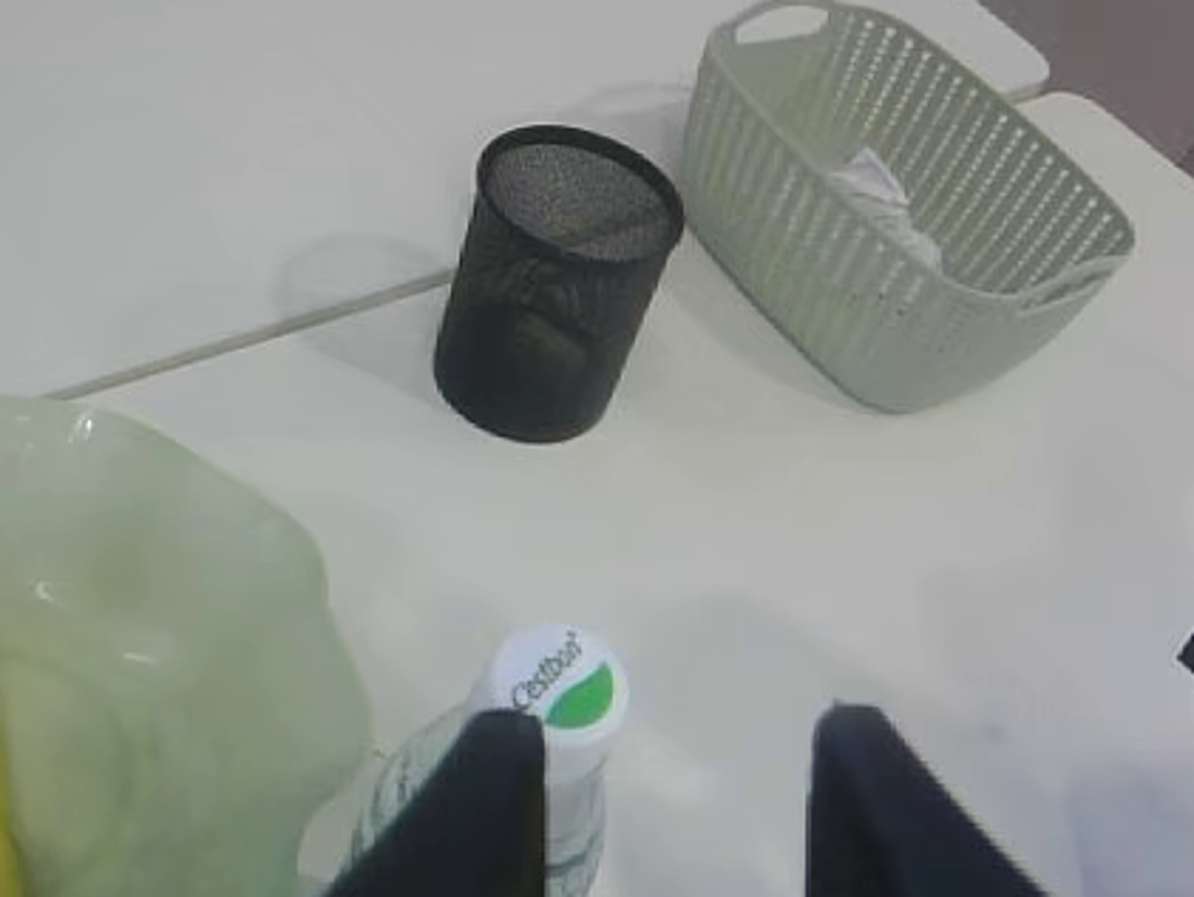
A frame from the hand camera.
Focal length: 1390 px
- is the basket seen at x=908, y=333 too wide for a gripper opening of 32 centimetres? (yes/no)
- no
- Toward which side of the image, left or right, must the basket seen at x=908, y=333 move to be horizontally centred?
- left
